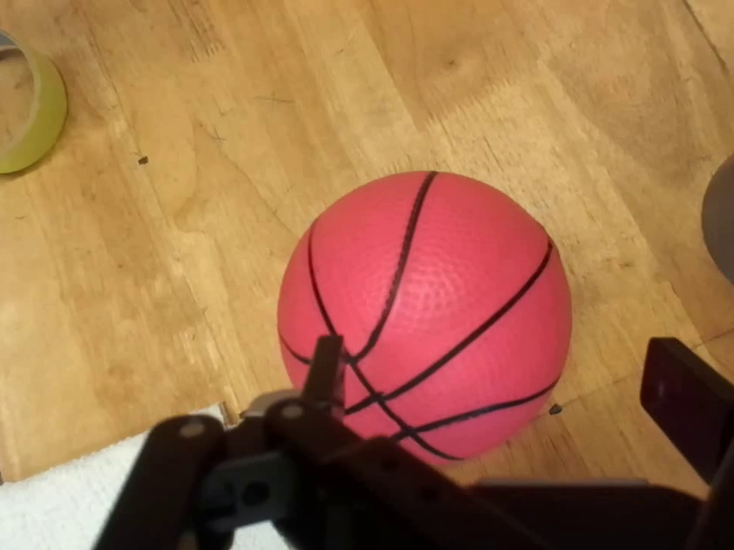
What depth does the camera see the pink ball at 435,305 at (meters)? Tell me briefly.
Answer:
In camera coordinates, the pink ball at 435,305 has a depth of 0.192 m.
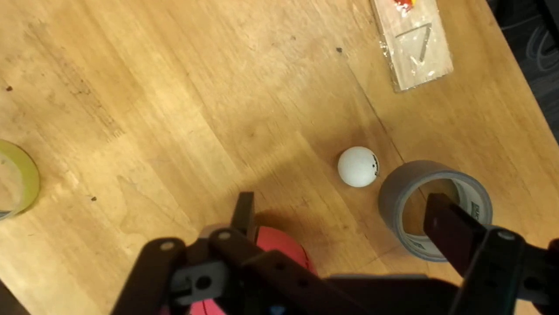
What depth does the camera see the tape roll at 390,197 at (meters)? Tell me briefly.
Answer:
In camera coordinates, the tape roll at 390,197 has a depth of 0.310 m.
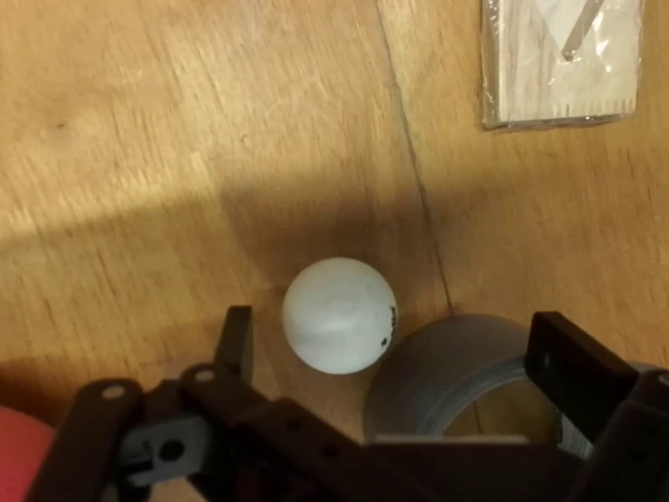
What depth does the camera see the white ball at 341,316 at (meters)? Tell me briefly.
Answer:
In camera coordinates, the white ball at 341,316 has a depth of 0.160 m.
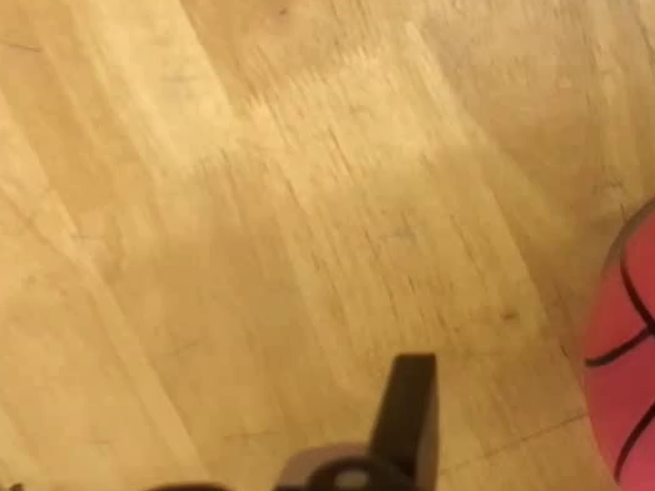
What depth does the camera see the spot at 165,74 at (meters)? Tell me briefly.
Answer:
In camera coordinates, the spot at 165,74 has a depth of 0.361 m.
